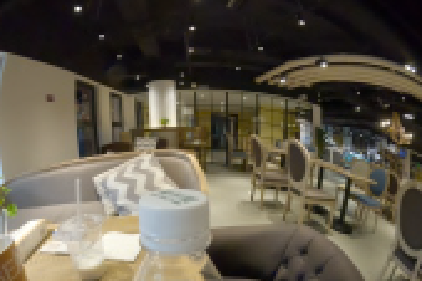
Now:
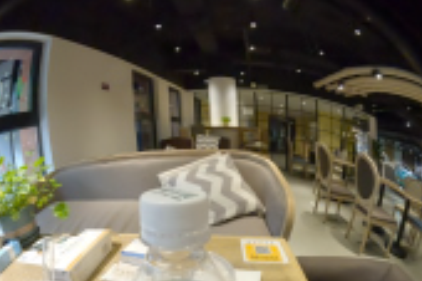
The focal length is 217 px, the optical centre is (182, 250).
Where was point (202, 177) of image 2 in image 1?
[129, 176]
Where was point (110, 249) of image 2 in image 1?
[46, 234]
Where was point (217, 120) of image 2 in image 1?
[156, 122]
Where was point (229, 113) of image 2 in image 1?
[168, 114]
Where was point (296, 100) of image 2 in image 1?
[237, 97]
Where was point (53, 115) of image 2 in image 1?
[3, 130]
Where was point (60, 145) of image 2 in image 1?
[9, 158]
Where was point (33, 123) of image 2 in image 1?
out of view
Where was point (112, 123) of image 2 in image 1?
[56, 133]
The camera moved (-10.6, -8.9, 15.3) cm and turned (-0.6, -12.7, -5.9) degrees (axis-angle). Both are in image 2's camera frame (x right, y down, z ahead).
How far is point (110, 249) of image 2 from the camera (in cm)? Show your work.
Match in image 1: (46, 234)
Lens distortion: too large to triangulate
Depth by eye ≈ 48.8 cm
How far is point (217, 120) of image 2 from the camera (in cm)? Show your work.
Match in image 1: (156, 122)
Lens distortion: too large to triangulate
Depth by eye ≈ 424.1 cm
